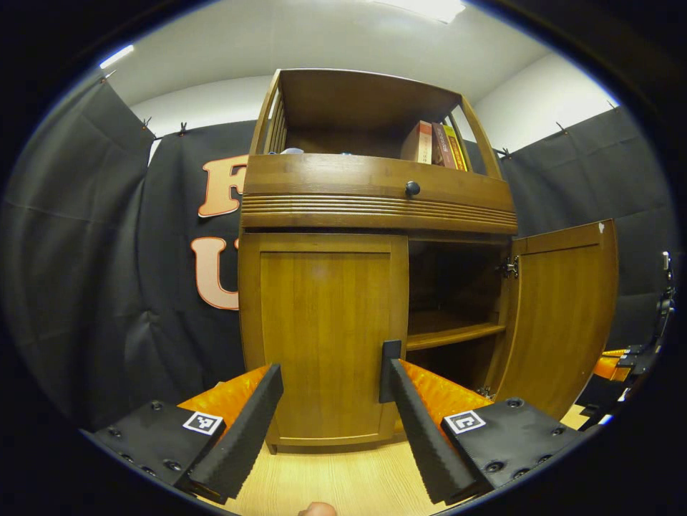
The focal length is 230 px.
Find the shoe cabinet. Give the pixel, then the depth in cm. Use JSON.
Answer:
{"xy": [378, 193], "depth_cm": 37.5}

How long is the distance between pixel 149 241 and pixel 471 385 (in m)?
1.26

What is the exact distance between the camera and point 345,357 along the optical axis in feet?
1.15

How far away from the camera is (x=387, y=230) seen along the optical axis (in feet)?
1.25

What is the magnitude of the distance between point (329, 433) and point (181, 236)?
0.95m

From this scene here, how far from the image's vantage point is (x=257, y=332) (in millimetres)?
326

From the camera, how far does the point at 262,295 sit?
0.33 metres

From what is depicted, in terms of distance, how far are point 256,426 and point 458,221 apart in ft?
1.45

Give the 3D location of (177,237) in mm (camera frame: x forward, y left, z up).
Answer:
(785, 701, 101)

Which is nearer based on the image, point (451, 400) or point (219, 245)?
point (451, 400)

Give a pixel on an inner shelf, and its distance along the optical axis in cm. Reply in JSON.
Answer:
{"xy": [449, 333], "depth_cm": 42.1}

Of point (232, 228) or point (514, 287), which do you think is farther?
point (232, 228)

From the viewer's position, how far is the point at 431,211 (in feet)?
1.26

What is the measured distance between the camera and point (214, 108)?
0.95m

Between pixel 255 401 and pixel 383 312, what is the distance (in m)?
0.30

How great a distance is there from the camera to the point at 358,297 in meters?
0.36

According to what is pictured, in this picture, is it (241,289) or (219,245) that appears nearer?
(241,289)

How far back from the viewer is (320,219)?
1.161ft

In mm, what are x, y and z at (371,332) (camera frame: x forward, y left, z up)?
(359, -48, -141)
